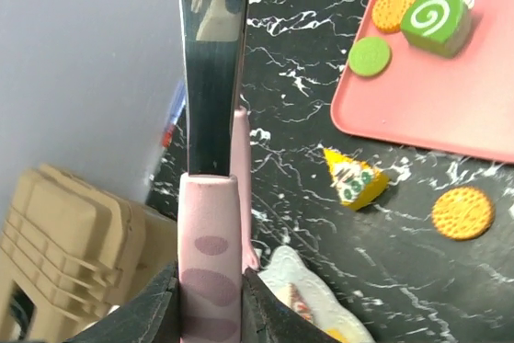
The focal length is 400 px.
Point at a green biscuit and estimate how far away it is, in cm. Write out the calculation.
Pixel: (369, 54)
Edge pixels: (348, 57), (390, 57)
Apparent size = 390 − 348 = 42 px
Real size ≈ 4.3 cm
Distance = focal length × real size ÷ apparent size = 400 × 4.3 ÷ 42 = 41.0 cm
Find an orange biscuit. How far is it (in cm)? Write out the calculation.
Pixel: (463, 209)
Edge pixels: (451, 191), (475, 237)
Apparent size = √((475 − 451)² + (237 − 191)²) = 52 px
Real size ≈ 4.7 cm
Distance = focal length × real size ÷ apparent size = 400 × 4.7 ÷ 52 = 36.2 cm
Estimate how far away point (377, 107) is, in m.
0.434
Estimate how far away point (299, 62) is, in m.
0.518
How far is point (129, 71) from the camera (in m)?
0.613
